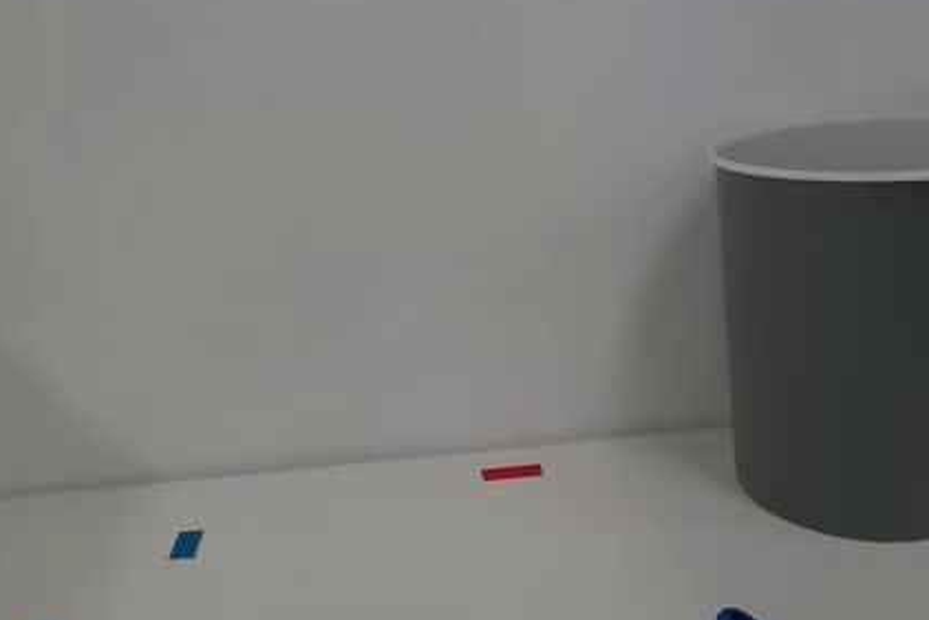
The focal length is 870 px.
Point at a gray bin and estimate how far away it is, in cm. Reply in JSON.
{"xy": [824, 257], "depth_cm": 46.7}
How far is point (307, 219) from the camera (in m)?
0.634
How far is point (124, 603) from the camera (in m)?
0.575
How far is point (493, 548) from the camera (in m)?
0.581
